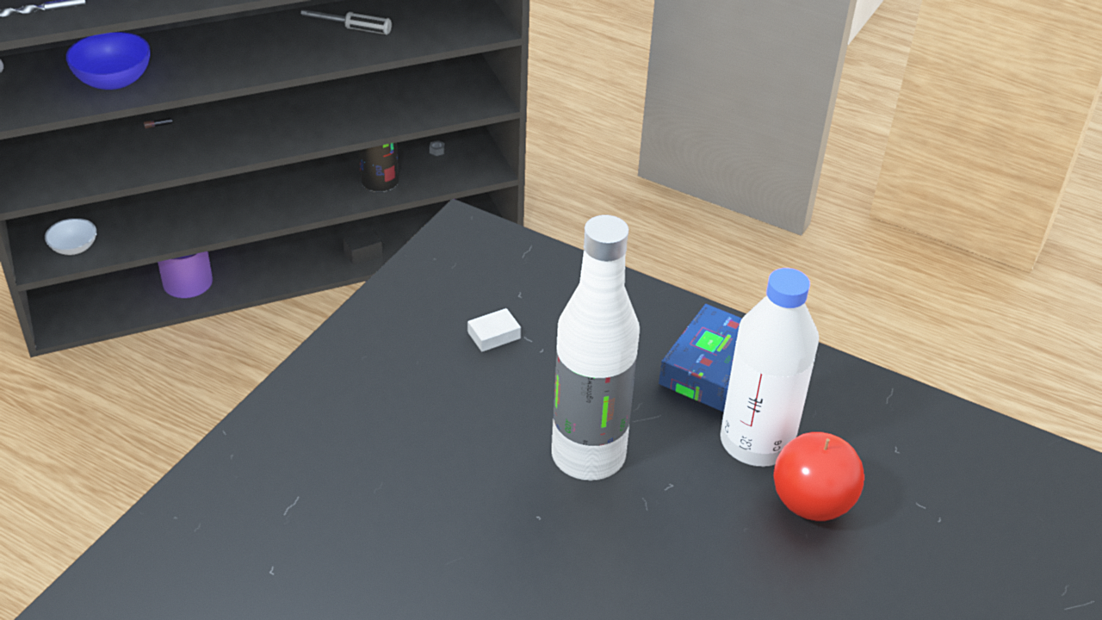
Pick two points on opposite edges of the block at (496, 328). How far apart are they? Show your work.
True size ≈ 4.2 cm
Endpoints: (472, 337), (517, 322)
Size in the image = sqrt((517 - 472)^2 + (337 - 322)^2) = 47 px
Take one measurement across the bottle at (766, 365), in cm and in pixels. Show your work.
True size ≈ 5.9 cm
Endpoints: (733, 359), (810, 374)
Size in the image = sqrt((810 - 733)^2 + (374 - 359)^2) = 78 px
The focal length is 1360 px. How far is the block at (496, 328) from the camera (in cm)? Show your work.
Distance = focal length * true size / size in the image = 1360 * 4.2 / 47 = 121.5 cm
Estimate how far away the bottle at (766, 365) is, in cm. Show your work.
Distance = focal length * true size / size in the image = 1360 * 5.9 / 78 = 102.9 cm
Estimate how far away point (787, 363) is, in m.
1.015
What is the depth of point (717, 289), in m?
2.476
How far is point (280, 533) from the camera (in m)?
1.026
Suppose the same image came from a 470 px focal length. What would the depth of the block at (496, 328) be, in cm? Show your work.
Distance = focal length * true size / size in the image = 470 * 4.2 / 47 = 42.0 cm
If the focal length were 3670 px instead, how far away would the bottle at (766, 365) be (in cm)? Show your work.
Distance = focal length * true size / size in the image = 3670 * 5.9 / 78 = 277.6 cm
